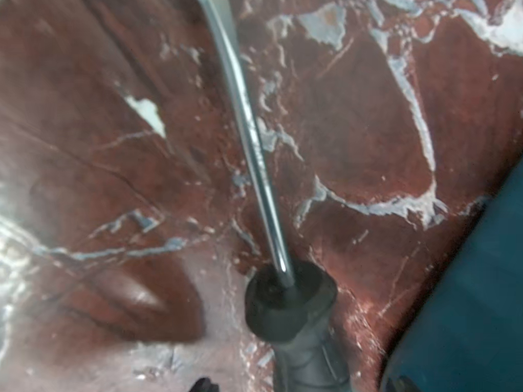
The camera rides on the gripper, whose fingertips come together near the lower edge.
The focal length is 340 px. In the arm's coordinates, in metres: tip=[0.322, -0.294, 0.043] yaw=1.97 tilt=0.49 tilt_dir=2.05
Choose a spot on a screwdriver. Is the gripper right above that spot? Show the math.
Screwdriver: at (290, 292)
Spot straight below the gripper: (295, 378)
Offset right in the image ≈ 0.002 m
Offset up in the image ≈ 0.024 m
Image right, in the arm's axes = (cos(yaw), sin(yaw)) = (cos(1.97), sin(1.97)) = (-0.389, 0.921)
Image up, in the arm's axes = (-sin(yaw), cos(yaw)) = (-0.921, -0.389)
Move = offset right * image right + offset up * image up = 0.002 * (-0.389, 0.921) + 0.024 * (-0.921, -0.389) = (-0.023, -0.007) m
New position = tip + move = (0.322, -0.294) + (-0.023, -0.007) = (0.299, -0.301) m
Distance to move = sqrt((-0.023)^2 + (-0.007)^2) = 0.024 m
Lined up (within 0.02 m)? 0.024 >= 0.02, so no
